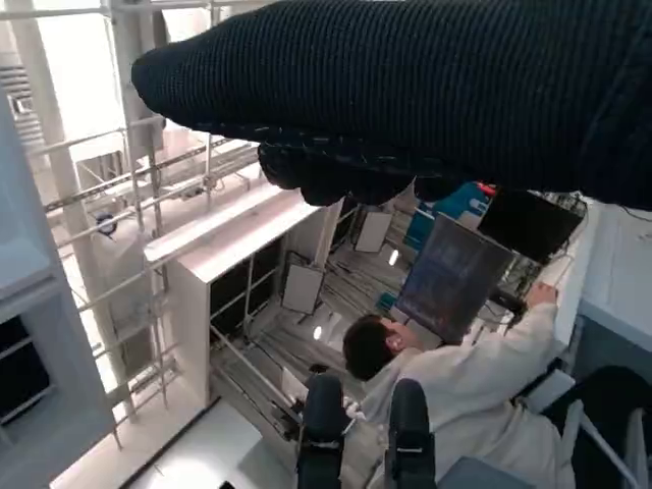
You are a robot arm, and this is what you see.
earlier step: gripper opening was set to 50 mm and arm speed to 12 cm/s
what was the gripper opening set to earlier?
the gripper opening was set to 50 mm.
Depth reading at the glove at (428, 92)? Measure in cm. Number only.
6.2
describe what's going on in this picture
a tilted view of an indoor workspace where someone with dark hair sits near some screens, with a big black ribbed shape across the top and two black gripper fingers at the bottom.
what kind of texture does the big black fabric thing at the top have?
ribbed
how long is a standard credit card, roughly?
about 8.6 cm
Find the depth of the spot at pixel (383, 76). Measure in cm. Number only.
6.4
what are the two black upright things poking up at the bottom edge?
gripper fingers
